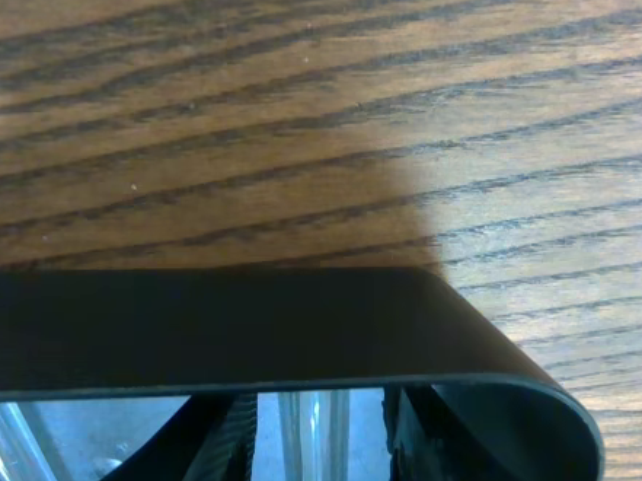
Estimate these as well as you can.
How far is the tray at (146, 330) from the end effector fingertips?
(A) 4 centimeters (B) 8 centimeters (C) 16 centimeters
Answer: (A)
